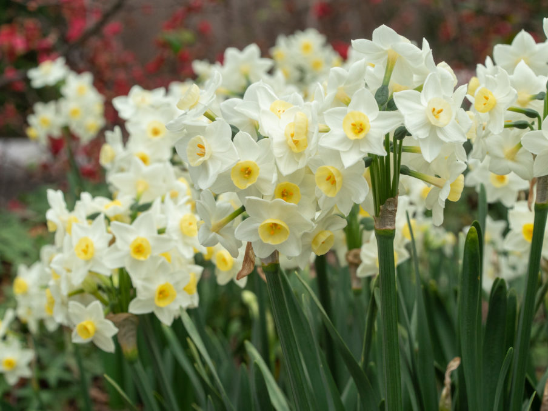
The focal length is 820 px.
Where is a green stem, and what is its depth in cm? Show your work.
Pixel: (327, 308)
Edge pixels: (319, 255), (334, 379)
Size in the image = √((334 - 319)² + (379 - 255)²) = 125 px
Real size ≈ 7.8 cm
Depth = focal length · real size / size in the image = 820 · 7.8 / 125 = 51.2 cm
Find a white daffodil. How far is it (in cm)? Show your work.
Pixel: (433, 113)
Edge pixels: (432, 73), (435, 157)
Size in the image = √((435 - 432)² + (157 - 73)²) = 84 px
Real size ≈ 3.6 cm
Depth = focal length · real size / size in the image = 820 · 3.6 / 84 = 35.1 cm
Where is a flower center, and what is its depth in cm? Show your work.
Pixel: (297, 133)
Edge pixels: (294, 152), (300, 111)
Size in the image = √((300 - 294)² + (152 - 111)²) = 41 px
Real size ≈ 1.7 cm
Depth = focal length · real size / size in the image = 820 · 1.7 / 41 = 34.0 cm
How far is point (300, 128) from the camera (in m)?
0.34
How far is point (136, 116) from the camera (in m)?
0.63
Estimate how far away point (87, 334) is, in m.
0.47
